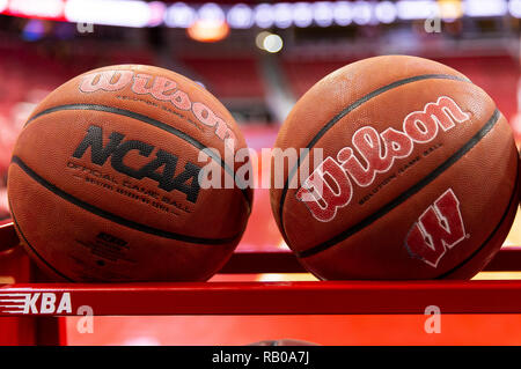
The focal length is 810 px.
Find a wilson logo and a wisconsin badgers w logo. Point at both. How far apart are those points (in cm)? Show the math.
Wilson logo: at (373, 156), depth ≈ 77.7 cm
Wisconsin badgers w logo: at (437, 229), depth ≈ 77.3 cm
Offset across the image ≈ 9.2 cm
Depth offset = 77.7 − 77.3 = 0.4 cm
Distance = √(offset across the image² + depth offset²) = √(9.2² + 0.4²) = 9.2 cm
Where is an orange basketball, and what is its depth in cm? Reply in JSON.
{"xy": [126, 178], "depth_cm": 78.8}
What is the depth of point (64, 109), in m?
0.825
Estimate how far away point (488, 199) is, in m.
0.783
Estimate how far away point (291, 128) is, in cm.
84.3
